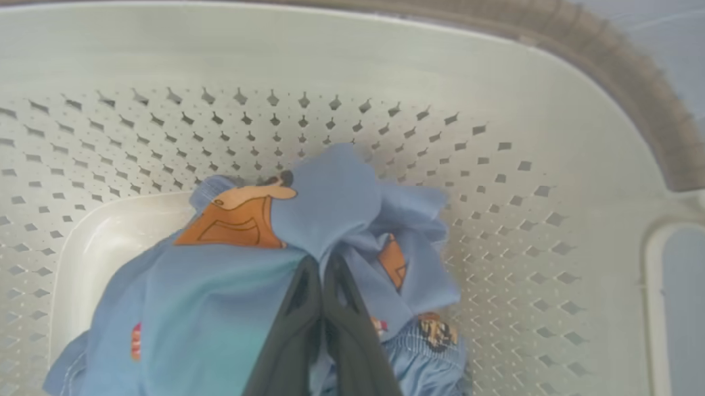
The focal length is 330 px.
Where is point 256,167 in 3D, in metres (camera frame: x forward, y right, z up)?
(0.182, -0.054, 0.017)

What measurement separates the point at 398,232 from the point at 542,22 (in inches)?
2.97

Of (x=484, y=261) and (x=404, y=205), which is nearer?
(x=404, y=205)

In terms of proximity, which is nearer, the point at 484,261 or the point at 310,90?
the point at 310,90

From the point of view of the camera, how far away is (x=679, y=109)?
3.61 inches

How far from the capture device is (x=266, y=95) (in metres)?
0.13

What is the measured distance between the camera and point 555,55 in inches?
3.87

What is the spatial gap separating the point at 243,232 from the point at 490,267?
0.444 feet

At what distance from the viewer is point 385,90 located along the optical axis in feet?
0.41

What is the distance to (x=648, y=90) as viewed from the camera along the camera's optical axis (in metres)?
0.09

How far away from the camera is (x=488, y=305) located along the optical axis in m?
0.19

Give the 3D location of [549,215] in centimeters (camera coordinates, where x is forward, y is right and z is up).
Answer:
(14.2, 8.2, -0.7)

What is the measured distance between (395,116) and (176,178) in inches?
5.02

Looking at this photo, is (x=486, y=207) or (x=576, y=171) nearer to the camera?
(x=576, y=171)

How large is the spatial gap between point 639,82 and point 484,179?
7.7cm

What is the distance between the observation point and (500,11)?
3.63 inches

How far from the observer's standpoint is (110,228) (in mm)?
188

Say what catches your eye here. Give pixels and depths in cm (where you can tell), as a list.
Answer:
- basket (508,104): 12.5 cm
- clothes (216,294)
